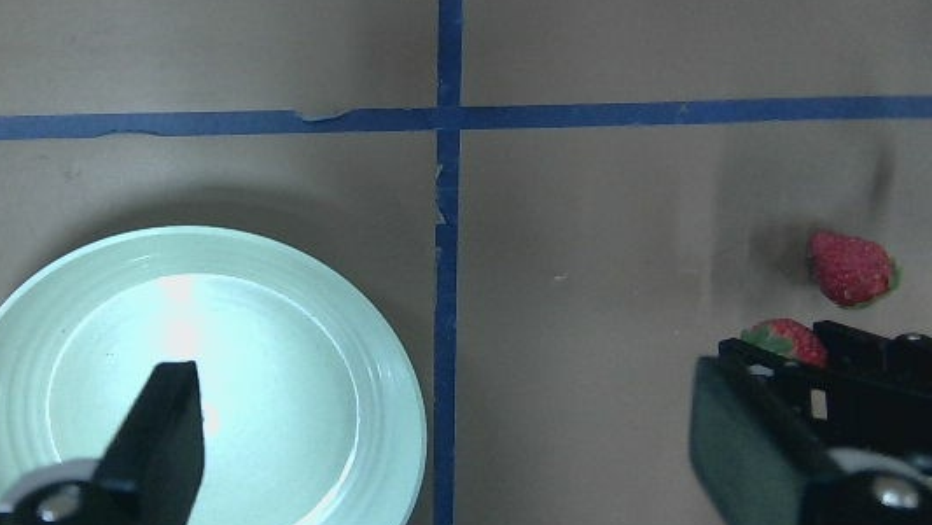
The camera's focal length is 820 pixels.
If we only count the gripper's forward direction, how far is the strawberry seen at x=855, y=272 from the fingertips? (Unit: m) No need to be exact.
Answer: 0.19 m.
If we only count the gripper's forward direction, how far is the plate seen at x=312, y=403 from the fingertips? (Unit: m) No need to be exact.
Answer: 0.19 m.
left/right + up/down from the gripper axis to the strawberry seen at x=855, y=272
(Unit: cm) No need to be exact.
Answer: 18 cm right and 4 cm down.
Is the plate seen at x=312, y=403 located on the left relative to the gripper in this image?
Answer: Yep.
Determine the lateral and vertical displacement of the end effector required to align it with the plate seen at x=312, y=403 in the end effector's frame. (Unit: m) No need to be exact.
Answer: 0.05 m left and 0.10 m down.
